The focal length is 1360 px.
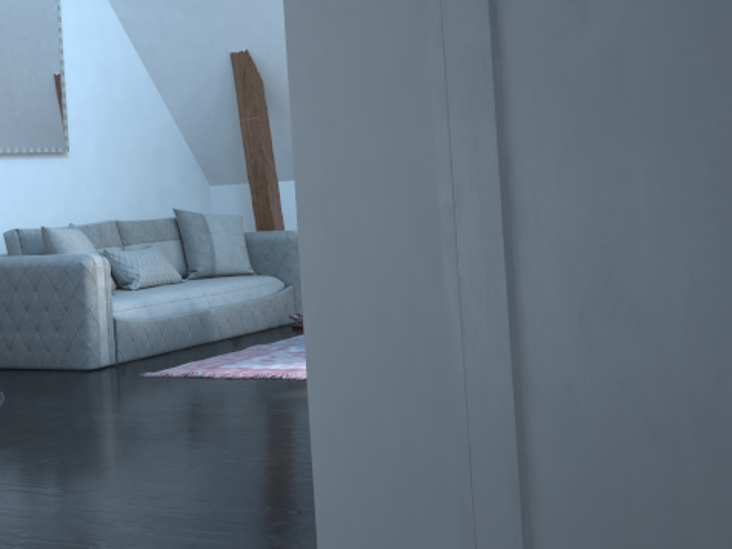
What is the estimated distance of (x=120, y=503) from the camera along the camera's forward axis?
13.2ft

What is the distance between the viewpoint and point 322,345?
2.11m

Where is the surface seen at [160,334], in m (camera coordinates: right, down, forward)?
(-1.16, 0.34, 7.69)

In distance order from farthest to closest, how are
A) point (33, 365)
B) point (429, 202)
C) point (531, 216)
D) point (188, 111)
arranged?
1. point (188, 111)
2. point (33, 365)
3. point (429, 202)
4. point (531, 216)

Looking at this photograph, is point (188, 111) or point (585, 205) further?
point (188, 111)

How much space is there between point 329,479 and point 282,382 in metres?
4.26

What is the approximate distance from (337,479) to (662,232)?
42.9 inches

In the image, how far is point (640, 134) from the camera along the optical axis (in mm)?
1109

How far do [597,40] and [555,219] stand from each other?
0.19m

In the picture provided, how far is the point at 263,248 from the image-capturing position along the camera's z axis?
9106 mm

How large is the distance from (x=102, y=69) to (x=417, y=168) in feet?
26.2

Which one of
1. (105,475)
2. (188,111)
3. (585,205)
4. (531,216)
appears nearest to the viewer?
(585,205)

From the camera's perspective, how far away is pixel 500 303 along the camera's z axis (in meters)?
1.40

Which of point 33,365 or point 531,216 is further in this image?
point 33,365

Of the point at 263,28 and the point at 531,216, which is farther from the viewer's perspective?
the point at 263,28

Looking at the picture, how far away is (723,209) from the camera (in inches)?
39.5

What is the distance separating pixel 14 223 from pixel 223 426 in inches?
147

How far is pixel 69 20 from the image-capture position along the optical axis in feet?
29.5

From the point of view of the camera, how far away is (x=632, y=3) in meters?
1.10

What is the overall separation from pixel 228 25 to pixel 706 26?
8.43 meters

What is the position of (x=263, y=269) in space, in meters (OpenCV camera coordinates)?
(-0.69, -0.03, 9.12)

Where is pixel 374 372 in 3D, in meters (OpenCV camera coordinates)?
(0.01, 0.13, 1.87)

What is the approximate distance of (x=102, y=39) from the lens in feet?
30.5
